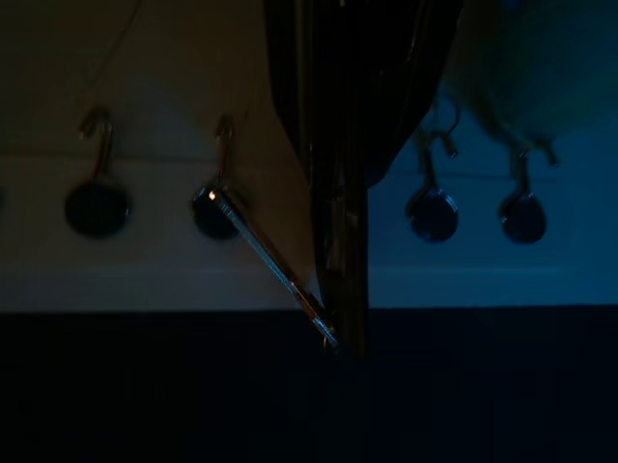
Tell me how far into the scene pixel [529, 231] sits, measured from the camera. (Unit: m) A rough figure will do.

Approx. 0.16 metres.

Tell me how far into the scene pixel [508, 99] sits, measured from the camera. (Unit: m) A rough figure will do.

Approx. 0.14 metres.

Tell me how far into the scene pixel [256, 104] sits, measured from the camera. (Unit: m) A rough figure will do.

Approx. 0.14 metres.

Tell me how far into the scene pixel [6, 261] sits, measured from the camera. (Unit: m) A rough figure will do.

Approx. 0.12 metres.

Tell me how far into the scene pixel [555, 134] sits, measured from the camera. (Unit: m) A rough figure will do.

Approx. 0.15 metres.

